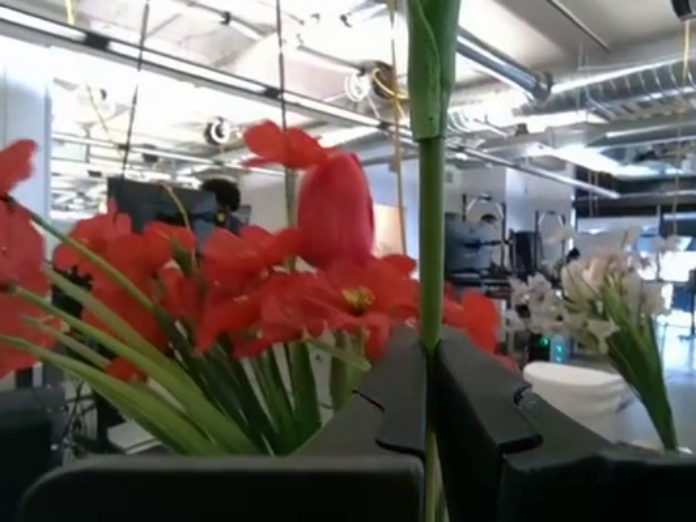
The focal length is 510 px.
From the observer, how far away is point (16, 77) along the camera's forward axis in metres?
3.594

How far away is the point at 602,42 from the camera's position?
13.916ft

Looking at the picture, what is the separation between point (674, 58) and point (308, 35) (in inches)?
118.59

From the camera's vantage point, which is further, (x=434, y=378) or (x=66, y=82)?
(x=66, y=82)

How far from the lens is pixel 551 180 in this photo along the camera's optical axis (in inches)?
215.59

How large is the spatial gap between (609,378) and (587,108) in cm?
344.2

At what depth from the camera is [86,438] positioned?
279.8 centimetres

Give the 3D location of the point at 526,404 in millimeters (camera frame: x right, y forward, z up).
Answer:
(25, 68, -20)

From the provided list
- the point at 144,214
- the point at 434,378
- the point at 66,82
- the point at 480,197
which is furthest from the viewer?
the point at 480,197

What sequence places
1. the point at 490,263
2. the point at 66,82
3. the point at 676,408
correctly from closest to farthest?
the point at 676,408 → the point at 66,82 → the point at 490,263

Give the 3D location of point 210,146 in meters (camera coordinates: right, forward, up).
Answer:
(-1.384, 5.227, 1.160)

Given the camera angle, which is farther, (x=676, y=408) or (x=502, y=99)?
(x=502, y=99)

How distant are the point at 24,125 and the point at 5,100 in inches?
7.21

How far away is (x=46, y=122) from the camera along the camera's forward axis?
12.102 ft

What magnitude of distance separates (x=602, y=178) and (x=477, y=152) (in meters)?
1.399

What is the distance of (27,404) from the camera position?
6.760 feet

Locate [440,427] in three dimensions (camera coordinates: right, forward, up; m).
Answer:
(0.016, 0.087, -0.029)

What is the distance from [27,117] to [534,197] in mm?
4631

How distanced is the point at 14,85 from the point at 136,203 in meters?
1.841

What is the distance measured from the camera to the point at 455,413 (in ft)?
0.254

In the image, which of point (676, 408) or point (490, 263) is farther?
point (490, 263)

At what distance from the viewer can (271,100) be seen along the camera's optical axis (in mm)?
4691

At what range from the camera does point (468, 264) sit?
183.26 inches
